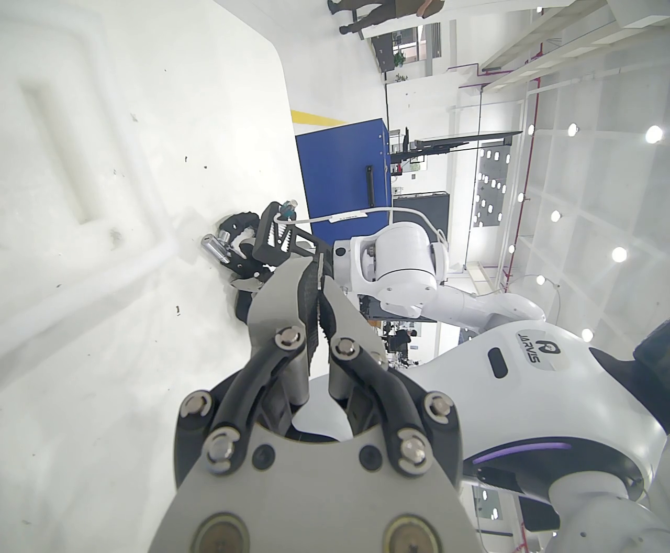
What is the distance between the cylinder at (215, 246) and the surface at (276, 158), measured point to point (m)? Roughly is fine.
0.31
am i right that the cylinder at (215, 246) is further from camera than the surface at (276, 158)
No
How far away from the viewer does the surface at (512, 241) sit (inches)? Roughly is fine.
234
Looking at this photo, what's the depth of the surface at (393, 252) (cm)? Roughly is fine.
32
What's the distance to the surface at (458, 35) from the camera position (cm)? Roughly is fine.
496
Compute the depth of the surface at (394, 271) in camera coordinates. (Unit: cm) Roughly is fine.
31
